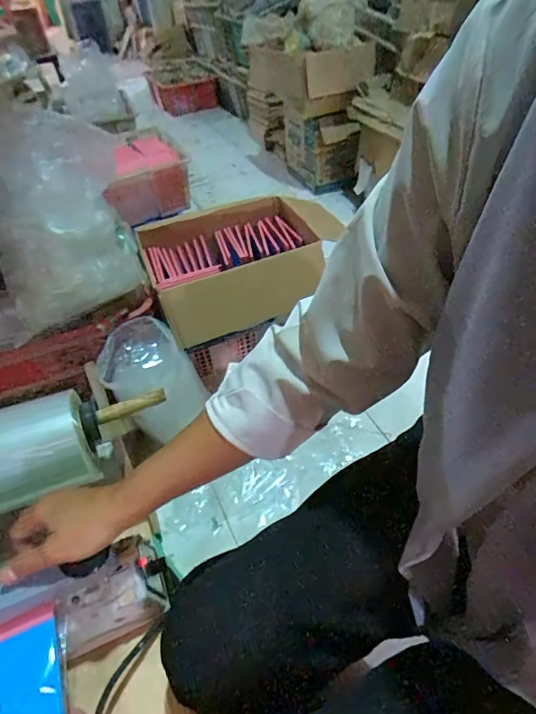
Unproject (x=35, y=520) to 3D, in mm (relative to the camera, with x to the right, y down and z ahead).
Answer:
(-217, 153, 385)

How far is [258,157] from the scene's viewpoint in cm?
215.1

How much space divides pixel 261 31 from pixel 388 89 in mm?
604

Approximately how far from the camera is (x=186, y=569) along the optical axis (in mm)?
798

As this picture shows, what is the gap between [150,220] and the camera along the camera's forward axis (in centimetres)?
139.0

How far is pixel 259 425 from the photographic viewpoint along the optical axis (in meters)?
0.363

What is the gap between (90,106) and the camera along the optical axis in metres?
2.211

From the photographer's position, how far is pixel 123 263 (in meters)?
0.775

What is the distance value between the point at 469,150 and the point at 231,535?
31.88 inches

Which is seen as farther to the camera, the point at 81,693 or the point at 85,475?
the point at 85,475

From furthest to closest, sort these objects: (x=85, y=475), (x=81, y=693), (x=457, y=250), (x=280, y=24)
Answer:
(x=280, y=24) → (x=85, y=475) → (x=81, y=693) → (x=457, y=250)

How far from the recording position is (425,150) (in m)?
0.227

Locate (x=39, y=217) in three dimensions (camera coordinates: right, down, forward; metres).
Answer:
(-0.373, -0.227, 0.675)

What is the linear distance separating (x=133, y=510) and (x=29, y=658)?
0.152m

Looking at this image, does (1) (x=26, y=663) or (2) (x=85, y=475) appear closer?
(1) (x=26, y=663)

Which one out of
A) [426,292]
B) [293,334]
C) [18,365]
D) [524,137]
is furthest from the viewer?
[18,365]

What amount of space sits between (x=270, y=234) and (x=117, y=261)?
47.2 cm

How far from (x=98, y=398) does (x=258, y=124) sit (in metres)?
2.087

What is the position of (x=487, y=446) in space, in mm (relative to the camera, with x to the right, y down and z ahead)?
(118, 48, 222)

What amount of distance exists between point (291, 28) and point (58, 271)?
1.556 m

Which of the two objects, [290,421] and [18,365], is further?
[18,365]

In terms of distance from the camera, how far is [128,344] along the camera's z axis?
0.839m

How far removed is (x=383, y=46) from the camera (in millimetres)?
1526
